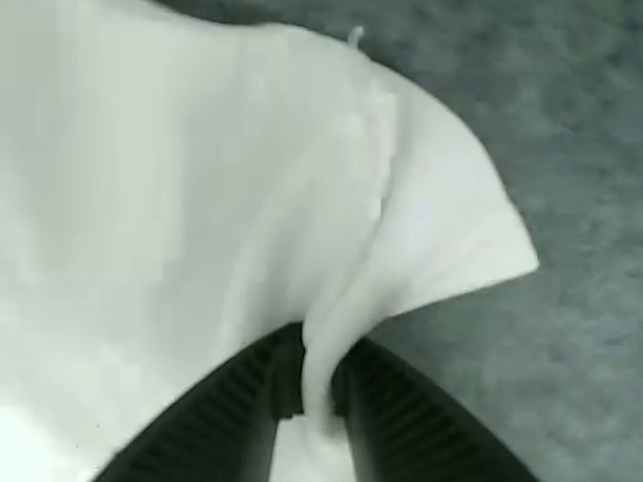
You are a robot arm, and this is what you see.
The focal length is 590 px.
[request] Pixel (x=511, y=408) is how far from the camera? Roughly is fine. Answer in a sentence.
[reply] Pixel (x=511, y=408) lies at roughly 0.14 m from the camera.
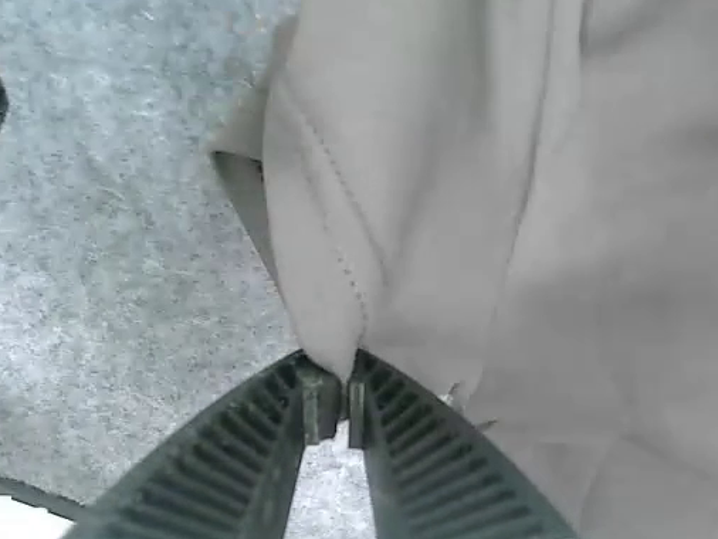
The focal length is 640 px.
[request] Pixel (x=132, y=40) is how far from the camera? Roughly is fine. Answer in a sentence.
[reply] Pixel (x=132, y=40) lies at roughly 0.17 m from the camera.
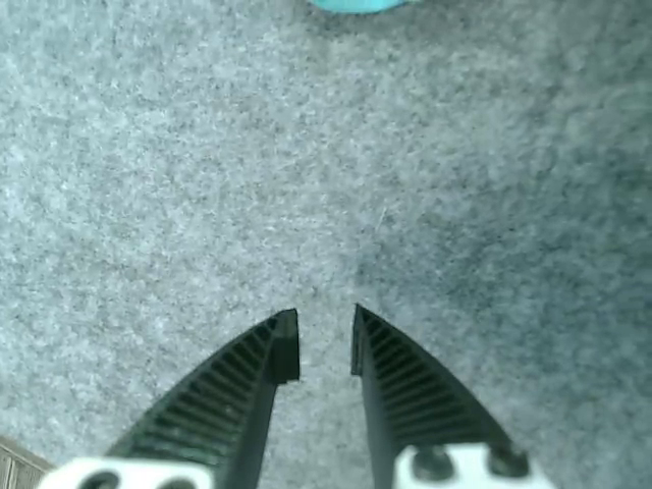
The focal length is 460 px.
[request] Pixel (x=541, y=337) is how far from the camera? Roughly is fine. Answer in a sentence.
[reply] Pixel (x=541, y=337) lies at roughly 0.13 m from the camera.
